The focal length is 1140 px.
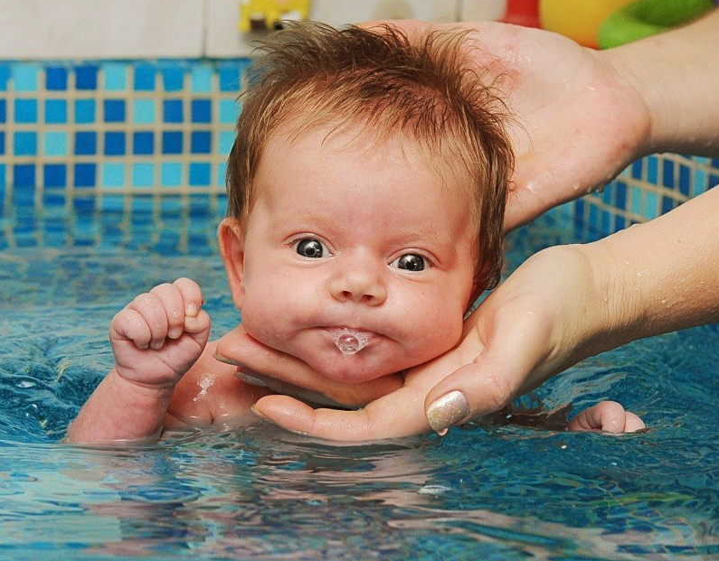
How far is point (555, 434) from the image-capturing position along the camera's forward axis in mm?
1844

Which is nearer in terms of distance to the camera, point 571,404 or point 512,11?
point 571,404

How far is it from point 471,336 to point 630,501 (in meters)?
0.38

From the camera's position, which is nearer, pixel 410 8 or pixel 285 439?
pixel 285 439

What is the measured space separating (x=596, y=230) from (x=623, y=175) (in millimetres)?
225

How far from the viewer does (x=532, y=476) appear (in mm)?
1638

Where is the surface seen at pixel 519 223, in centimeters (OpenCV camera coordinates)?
(31, -11, 221)

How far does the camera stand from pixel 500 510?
1483 mm

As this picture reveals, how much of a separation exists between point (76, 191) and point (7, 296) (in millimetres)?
1361

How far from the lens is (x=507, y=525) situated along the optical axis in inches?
56.1

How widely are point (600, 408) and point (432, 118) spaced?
0.58 m

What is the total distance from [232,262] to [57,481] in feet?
2.02

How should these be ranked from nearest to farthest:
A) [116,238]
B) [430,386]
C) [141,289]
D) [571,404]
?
1. [430,386]
2. [571,404]
3. [141,289]
4. [116,238]

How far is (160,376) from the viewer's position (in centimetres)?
186

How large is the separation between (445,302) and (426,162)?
229 mm

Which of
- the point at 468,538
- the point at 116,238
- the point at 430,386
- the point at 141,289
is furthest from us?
the point at 116,238

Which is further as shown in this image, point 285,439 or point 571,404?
point 571,404

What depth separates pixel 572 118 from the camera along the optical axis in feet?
7.61

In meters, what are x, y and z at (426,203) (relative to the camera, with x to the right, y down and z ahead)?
(0.11, -0.12, 1.83)

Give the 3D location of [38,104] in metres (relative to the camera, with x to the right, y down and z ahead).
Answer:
(-1.21, -0.66, 4.28)

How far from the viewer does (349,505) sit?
1.48 m

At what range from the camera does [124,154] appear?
435cm

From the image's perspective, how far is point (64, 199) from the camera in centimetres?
418
